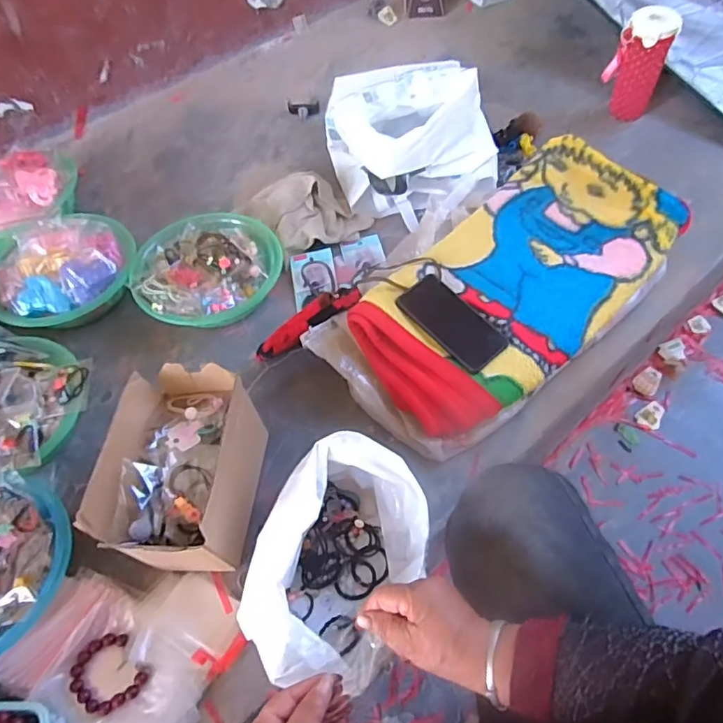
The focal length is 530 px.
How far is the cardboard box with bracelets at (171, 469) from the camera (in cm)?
65.2
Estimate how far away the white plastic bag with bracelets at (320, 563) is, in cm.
62.6
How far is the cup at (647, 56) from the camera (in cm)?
109.7
